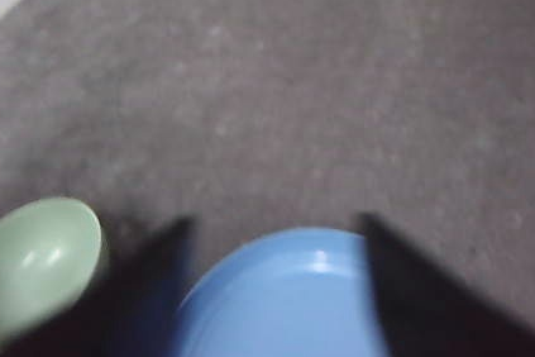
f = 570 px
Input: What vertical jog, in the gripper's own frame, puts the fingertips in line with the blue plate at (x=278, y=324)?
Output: 9 in down
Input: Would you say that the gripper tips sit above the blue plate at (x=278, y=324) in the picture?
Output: yes
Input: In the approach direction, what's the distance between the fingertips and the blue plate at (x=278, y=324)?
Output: ~9 in
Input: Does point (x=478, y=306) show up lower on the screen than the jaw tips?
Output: yes
